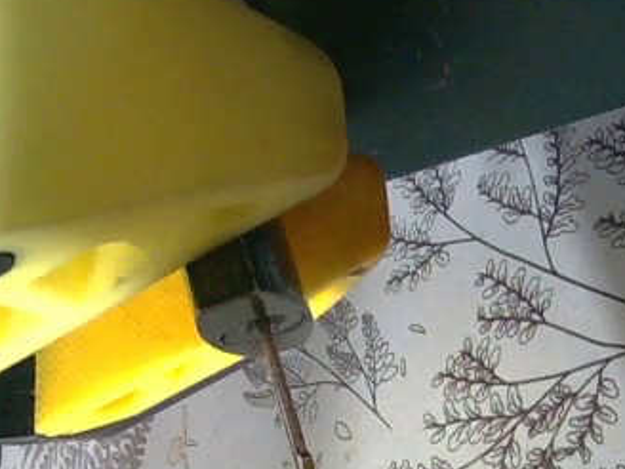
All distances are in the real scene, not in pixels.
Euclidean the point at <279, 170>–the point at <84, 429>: 7.0 cm
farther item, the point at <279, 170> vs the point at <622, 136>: The point at <622, 136>
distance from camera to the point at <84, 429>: 12.2 cm
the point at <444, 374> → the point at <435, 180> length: 4.5 cm
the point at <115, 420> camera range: 12.3 cm
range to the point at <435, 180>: 16.0 cm
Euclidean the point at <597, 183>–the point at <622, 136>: 0.9 cm
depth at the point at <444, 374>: 13.6 cm
